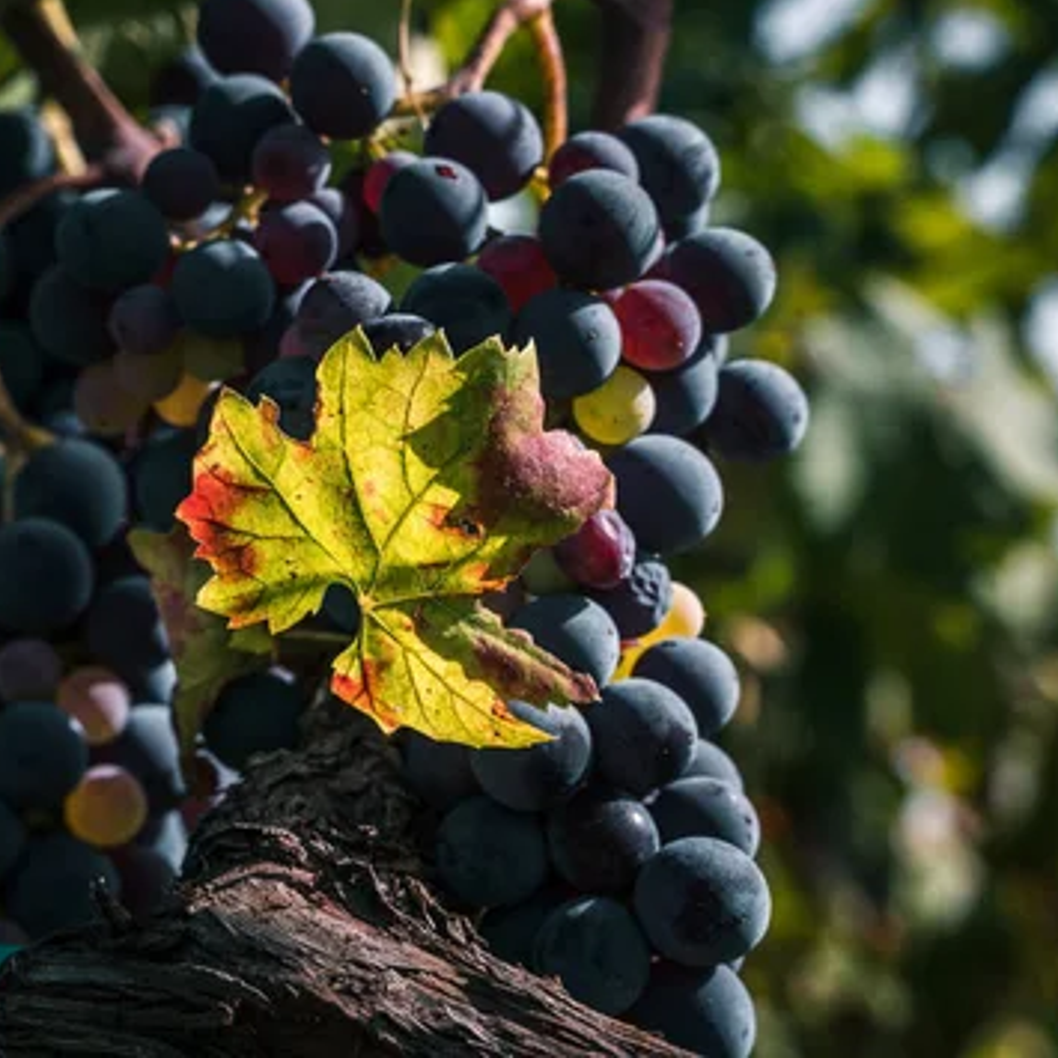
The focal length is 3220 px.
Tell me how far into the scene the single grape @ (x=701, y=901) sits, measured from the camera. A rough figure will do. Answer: Approximately 0.34m
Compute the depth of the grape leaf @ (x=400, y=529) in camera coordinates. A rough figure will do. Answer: Approximately 0.35m
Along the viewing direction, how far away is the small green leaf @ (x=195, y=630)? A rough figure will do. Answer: Approximately 0.38m
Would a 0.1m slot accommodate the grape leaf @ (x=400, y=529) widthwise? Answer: Yes
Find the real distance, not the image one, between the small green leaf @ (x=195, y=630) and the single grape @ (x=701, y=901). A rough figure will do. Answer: Approximately 0.07m
